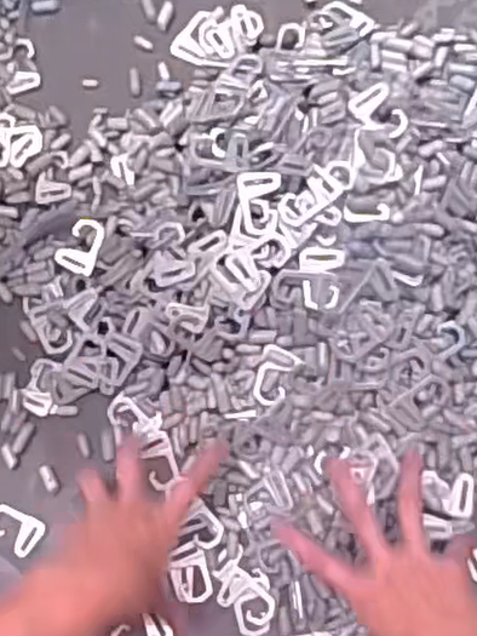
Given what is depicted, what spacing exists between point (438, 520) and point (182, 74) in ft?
1.27

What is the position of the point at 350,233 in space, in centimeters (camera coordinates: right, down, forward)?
(7.4, -5.6, 53.0)

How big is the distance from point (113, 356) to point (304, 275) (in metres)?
0.16

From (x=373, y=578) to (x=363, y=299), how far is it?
18.0cm

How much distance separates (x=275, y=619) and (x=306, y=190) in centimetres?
30.2

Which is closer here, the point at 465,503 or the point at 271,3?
the point at 465,503

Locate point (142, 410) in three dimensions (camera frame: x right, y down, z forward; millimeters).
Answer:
(-73, 70, 592)

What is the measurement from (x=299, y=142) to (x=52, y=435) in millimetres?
285

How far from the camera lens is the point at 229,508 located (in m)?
0.58

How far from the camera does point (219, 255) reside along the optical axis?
0.54 m

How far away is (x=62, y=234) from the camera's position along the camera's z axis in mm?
612

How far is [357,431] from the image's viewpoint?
0.56 meters

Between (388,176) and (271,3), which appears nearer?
(388,176)

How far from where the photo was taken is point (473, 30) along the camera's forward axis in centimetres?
60.3

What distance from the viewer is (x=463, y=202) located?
1.866ft

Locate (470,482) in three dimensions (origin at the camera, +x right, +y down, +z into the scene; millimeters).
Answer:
(161, 115, 552)

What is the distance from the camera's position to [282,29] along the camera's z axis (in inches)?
23.79

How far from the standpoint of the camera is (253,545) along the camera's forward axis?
572mm

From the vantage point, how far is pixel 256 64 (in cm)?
58.5

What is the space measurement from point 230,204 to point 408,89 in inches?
6.48
